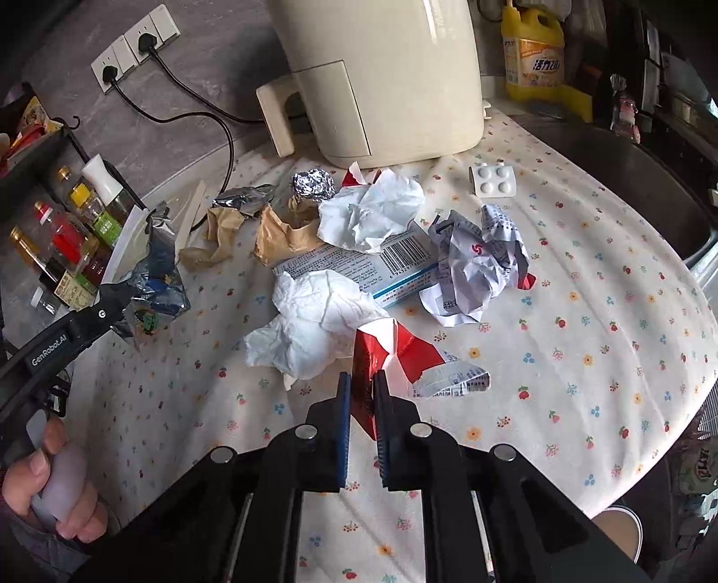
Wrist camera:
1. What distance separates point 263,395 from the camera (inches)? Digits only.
6.8
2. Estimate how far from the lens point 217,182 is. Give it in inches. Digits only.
14.7
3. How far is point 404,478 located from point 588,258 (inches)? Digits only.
8.4
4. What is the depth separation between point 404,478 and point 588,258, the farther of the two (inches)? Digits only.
3.9
